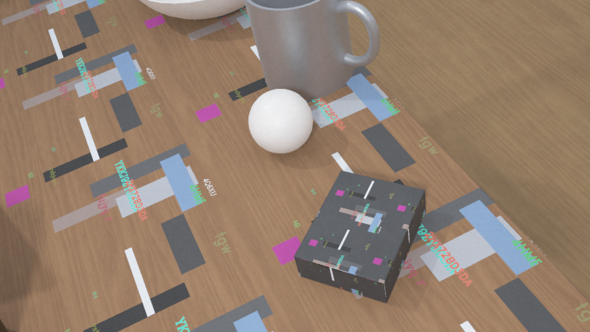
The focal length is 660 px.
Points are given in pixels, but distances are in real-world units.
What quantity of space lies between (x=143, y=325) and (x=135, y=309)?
1.7cm

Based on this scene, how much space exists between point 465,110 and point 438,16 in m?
0.369

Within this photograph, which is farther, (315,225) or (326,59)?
(326,59)

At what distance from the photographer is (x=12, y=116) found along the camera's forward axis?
0.702 m

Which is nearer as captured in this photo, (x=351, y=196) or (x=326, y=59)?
(x=351, y=196)

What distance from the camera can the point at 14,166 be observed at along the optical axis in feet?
2.121

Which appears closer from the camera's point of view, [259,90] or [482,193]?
[482,193]

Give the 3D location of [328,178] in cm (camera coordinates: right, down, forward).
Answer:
(2.9, 1.1, 56.4)

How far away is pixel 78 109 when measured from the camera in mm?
691

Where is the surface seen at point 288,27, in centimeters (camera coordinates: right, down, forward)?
(-0.5, -12.1, 57.8)

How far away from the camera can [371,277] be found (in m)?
0.457

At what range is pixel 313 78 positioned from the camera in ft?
2.034

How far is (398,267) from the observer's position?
1.576 feet

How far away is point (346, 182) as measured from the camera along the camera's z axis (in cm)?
52.1

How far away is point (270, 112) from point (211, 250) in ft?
0.407

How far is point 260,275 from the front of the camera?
50.8 centimetres

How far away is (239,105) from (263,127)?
0.100 meters
